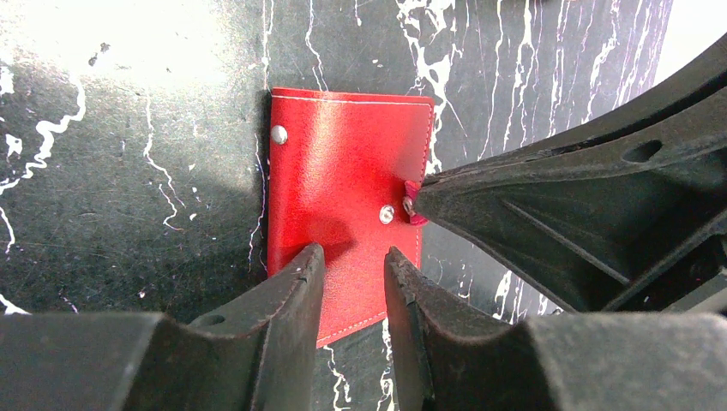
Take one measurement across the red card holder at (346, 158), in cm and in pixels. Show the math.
Actual size ~ 11.0 cm
Edge pixels: (338, 338), (353, 93)
Size in the image = sqrt((353 - 338)**2 + (338 - 93)**2) = 245 px
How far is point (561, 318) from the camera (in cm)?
3.3
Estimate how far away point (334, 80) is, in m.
0.151
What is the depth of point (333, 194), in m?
0.149
